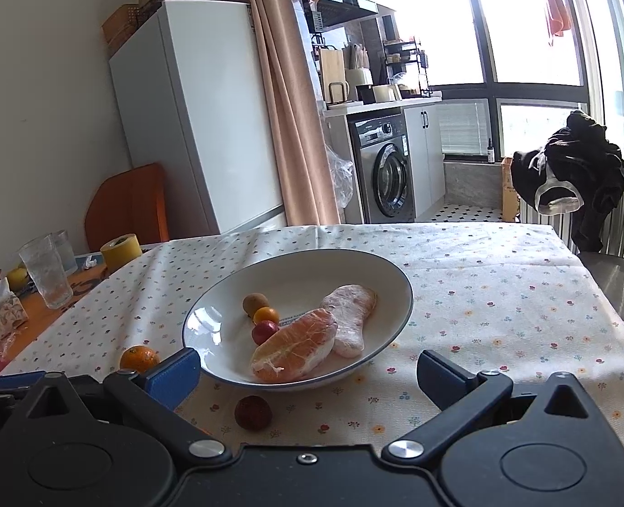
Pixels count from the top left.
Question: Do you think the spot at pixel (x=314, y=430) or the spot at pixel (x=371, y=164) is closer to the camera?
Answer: Of the spot at pixel (x=314, y=430) and the spot at pixel (x=371, y=164), the one in front from the camera's view is the spot at pixel (x=314, y=430).

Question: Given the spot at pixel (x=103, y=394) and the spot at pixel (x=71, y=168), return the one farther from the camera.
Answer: Measured from the camera, the farther of the spot at pixel (x=103, y=394) and the spot at pixel (x=71, y=168) is the spot at pixel (x=71, y=168).

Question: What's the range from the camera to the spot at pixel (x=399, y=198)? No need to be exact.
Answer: The distance from the camera to the spot at pixel (x=399, y=198) comes out to 80 inches.

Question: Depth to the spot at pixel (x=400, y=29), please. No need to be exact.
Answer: The spot at pixel (x=400, y=29) has a depth from the camera of 94 inches.

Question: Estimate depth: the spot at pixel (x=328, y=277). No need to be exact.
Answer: From the viewpoint of this photo, the spot at pixel (x=328, y=277) is 14 inches away.

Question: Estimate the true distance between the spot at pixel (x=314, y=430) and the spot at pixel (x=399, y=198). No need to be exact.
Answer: In the real scene, the spot at pixel (x=314, y=430) and the spot at pixel (x=399, y=198) are separated by 77 inches, point to point.

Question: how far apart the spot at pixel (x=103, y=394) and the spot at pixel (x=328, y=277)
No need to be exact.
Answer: Between the spot at pixel (x=103, y=394) and the spot at pixel (x=328, y=277), the distance is 12 inches.

